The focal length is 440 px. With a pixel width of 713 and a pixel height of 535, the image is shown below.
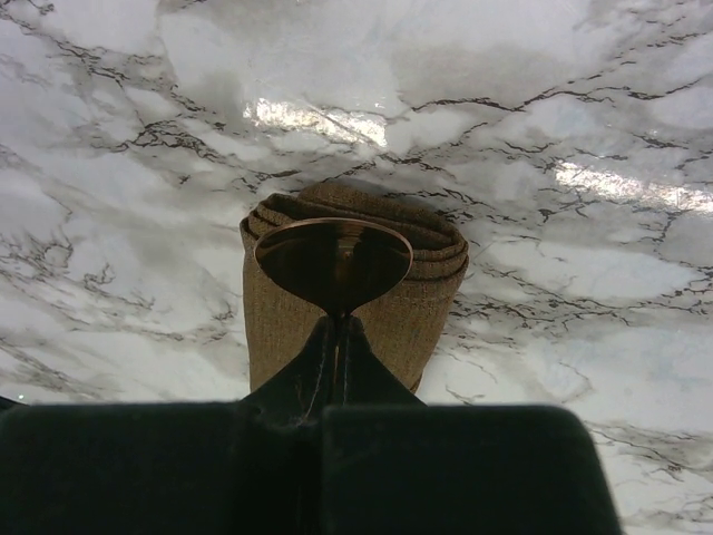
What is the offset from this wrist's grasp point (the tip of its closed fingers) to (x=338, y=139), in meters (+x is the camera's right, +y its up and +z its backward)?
(-0.002, 0.070, -0.021)

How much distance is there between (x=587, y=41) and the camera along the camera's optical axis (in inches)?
5.11

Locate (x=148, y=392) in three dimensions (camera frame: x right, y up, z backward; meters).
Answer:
(-0.160, -0.093, -0.330)

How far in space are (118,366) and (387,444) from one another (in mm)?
343

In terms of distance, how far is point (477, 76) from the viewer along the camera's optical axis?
143 mm

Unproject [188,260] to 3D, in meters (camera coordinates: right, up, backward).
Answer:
(-0.091, 0.005, -0.232)

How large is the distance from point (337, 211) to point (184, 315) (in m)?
0.145

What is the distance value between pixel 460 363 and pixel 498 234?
78mm

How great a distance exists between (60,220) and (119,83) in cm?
10.3

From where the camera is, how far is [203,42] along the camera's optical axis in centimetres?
16.2

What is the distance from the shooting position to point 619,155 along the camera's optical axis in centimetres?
14.5

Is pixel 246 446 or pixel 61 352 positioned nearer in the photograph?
pixel 246 446

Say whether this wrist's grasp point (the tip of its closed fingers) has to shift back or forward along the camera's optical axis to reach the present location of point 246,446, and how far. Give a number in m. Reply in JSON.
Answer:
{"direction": "back", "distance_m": 0.108}

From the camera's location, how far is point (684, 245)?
0.513 ft

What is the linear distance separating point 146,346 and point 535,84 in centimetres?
27.5

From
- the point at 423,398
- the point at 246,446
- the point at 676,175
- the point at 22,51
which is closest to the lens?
the point at 246,446

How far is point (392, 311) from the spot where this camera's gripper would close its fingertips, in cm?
2.6

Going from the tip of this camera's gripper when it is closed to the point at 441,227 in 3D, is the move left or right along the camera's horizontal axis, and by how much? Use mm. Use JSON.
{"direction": "right", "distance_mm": 37}

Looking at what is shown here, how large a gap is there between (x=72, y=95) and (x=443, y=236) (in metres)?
0.174

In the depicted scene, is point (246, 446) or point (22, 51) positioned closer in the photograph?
point (246, 446)

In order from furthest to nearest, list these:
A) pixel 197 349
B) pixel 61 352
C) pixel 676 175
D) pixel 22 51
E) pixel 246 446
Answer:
pixel 61 352 → pixel 197 349 → pixel 22 51 → pixel 676 175 → pixel 246 446

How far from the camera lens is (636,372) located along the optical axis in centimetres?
19.5

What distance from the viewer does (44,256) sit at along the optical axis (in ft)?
0.872

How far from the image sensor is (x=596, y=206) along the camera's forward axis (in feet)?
0.516

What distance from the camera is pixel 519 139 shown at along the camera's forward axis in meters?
0.151

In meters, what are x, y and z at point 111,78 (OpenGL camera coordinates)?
(-0.104, 0.080, -0.181)

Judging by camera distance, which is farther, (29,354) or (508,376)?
(29,354)
